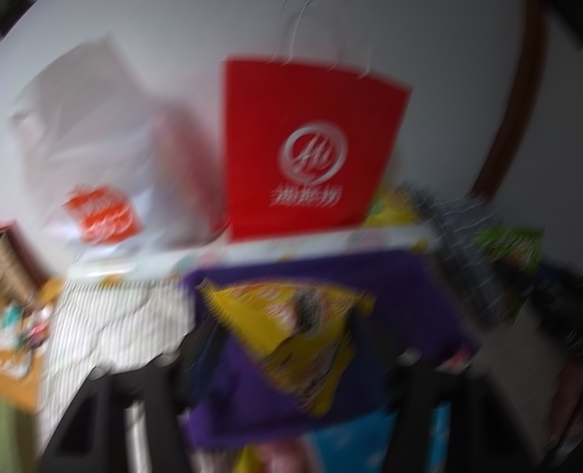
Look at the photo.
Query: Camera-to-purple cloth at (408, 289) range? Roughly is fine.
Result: The purple cloth at (408, 289) sits about 329 mm away.
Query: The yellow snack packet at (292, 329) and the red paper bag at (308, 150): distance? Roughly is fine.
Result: Looks like 265 mm.
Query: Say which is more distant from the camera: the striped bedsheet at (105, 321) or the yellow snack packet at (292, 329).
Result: The farther one is the striped bedsheet.
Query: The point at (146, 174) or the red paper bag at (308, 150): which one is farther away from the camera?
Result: Probably the red paper bag at (308, 150).
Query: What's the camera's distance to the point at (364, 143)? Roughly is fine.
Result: Approximately 304 mm.
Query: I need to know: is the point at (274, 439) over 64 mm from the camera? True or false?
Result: True
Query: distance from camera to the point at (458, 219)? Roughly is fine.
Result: Around 435 mm.
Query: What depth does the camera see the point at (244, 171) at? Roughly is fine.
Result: Depth: 301 mm.
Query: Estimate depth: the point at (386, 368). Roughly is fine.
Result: Depth: 65 mm.
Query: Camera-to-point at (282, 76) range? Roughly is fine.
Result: It's 230 mm away.
